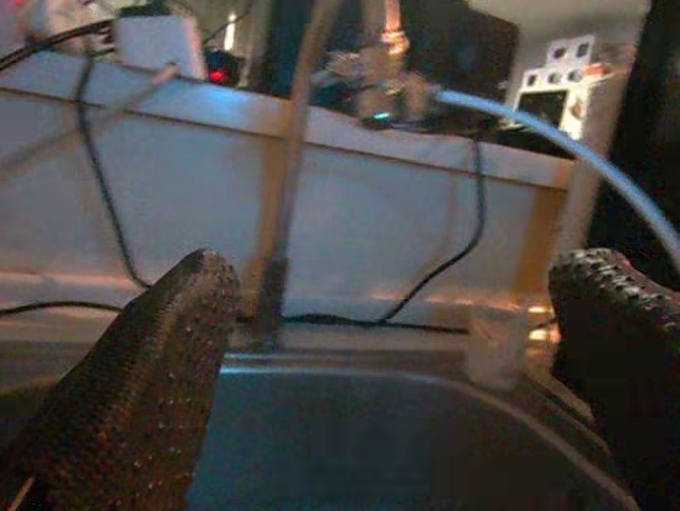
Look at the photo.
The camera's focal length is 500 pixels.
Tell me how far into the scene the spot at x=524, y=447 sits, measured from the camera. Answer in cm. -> 44.2
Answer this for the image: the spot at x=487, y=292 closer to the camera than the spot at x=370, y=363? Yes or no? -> no
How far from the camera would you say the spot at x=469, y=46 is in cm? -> 58.1
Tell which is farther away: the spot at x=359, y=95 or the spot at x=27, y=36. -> spot at x=27, y=36
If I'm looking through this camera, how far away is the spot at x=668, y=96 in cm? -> 42.6
